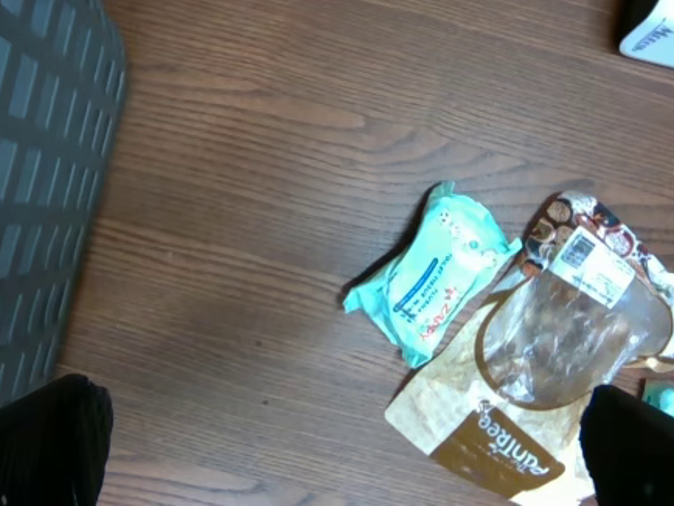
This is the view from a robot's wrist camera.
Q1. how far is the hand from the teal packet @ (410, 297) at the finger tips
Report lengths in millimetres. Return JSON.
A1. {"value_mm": 262}

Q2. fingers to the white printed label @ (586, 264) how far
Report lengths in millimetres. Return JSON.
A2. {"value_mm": 311}

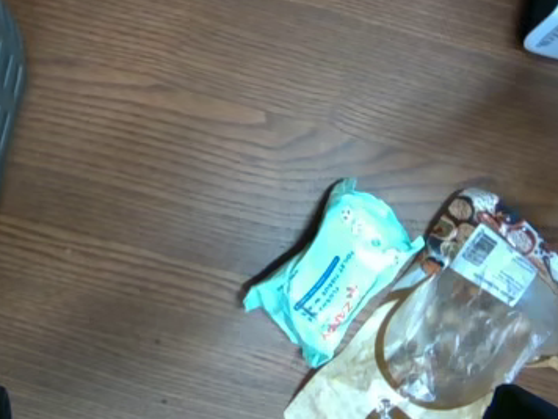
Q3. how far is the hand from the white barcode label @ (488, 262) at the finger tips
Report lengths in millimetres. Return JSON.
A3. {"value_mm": 315}

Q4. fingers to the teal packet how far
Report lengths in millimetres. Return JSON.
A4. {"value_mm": 264}

